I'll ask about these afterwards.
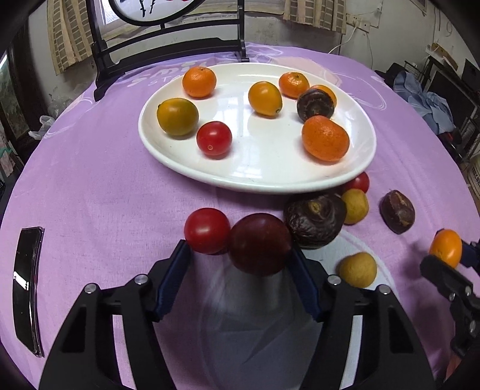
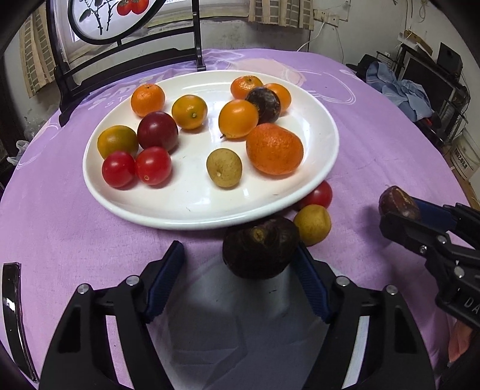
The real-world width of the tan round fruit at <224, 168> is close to 24 mm.
